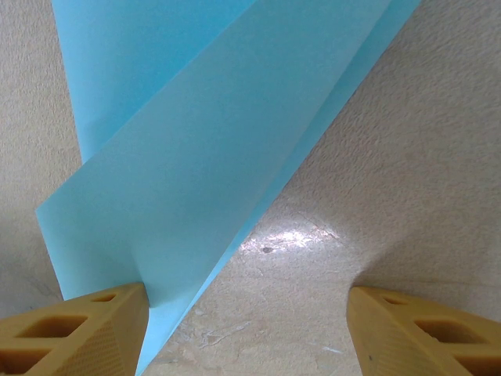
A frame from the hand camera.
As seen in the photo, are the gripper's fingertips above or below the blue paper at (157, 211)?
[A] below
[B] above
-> [A] below
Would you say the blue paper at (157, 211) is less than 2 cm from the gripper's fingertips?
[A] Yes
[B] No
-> [B] No
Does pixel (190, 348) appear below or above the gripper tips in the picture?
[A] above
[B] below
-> [B] below
